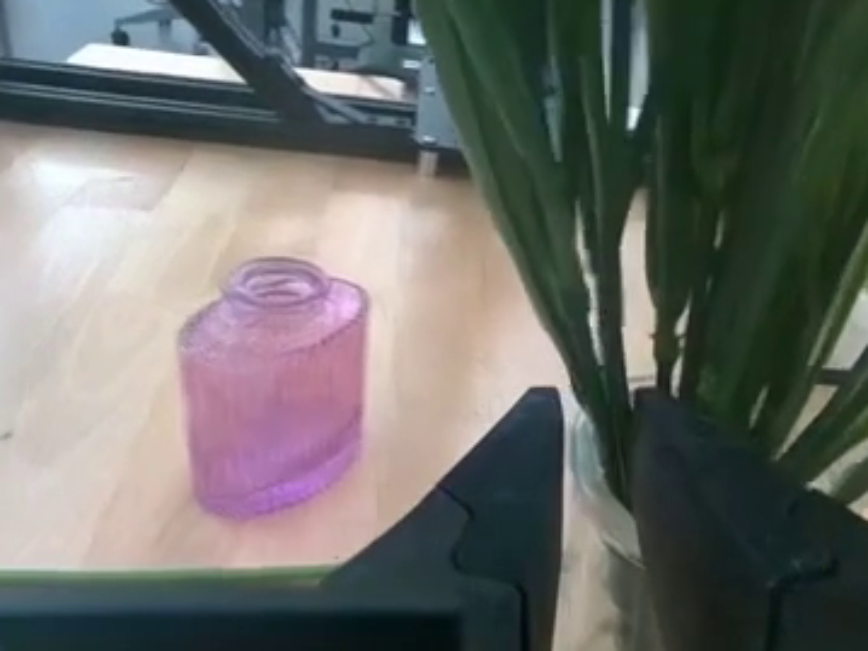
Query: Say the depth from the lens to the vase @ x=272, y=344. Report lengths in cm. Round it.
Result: roughly 25 cm
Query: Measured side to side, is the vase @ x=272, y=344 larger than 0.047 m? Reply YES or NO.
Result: YES
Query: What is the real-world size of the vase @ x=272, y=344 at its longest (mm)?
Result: roughly 87 mm
